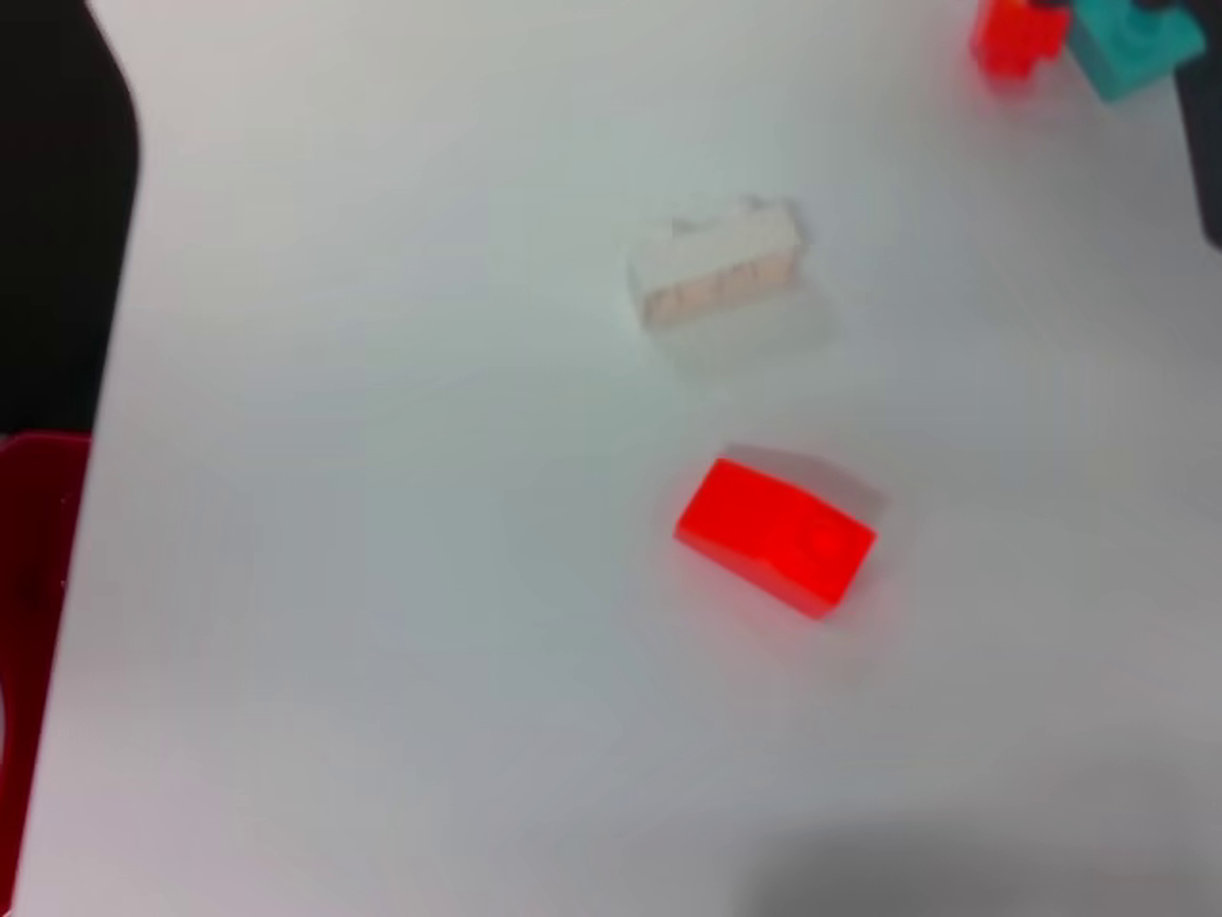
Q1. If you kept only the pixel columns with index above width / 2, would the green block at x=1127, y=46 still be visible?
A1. Yes.

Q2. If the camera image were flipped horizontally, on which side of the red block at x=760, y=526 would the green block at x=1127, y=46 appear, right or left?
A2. Left.

